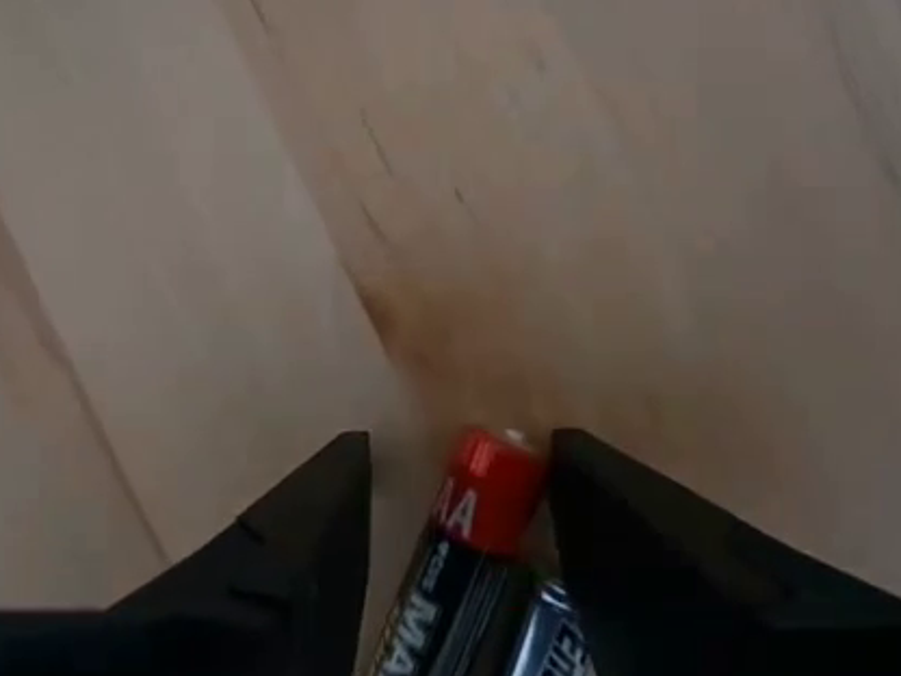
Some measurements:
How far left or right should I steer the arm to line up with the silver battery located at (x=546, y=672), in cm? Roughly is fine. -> right: 1 cm
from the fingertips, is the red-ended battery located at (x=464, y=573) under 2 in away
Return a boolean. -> true
